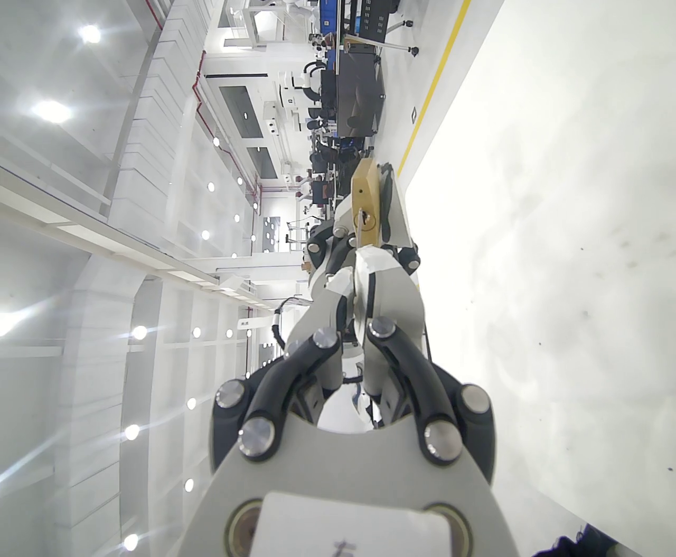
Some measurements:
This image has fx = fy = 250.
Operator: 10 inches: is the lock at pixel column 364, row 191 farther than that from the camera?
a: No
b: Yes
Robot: a
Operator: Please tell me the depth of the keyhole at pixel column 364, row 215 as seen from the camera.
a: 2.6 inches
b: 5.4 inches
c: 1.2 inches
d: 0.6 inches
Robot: b
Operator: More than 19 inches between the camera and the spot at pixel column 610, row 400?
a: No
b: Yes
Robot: a
